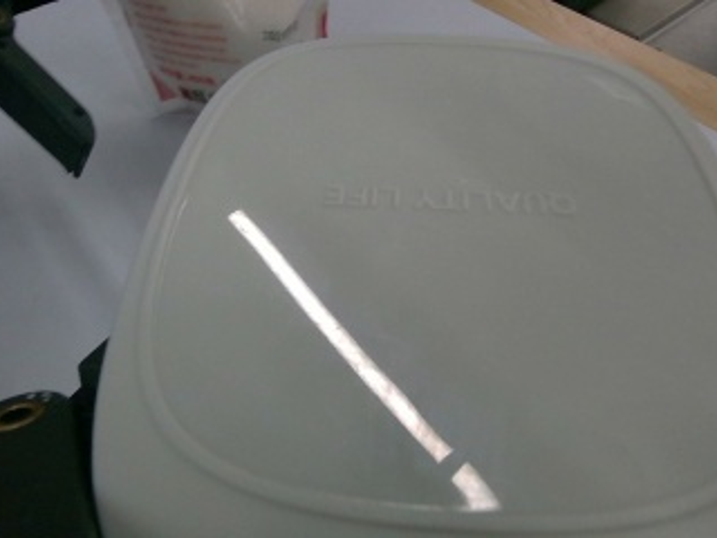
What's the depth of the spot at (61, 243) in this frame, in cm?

~25.9 cm

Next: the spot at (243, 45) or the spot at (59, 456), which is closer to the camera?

The spot at (59, 456)

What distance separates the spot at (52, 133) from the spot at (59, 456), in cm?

~13.1 cm

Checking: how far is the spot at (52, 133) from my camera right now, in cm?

~15.9 cm

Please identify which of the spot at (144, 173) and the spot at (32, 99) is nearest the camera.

The spot at (32, 99)

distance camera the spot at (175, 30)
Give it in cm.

~25.5 cm

